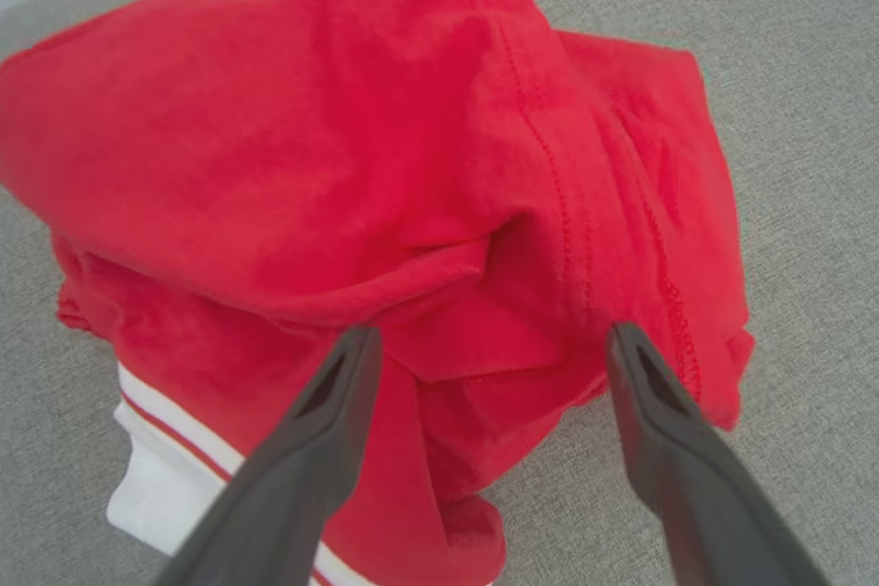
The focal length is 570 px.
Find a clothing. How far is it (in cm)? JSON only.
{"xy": [352, 130], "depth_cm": 12.3}
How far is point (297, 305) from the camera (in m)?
0.115
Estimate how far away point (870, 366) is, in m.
0.229
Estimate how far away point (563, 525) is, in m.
0.190
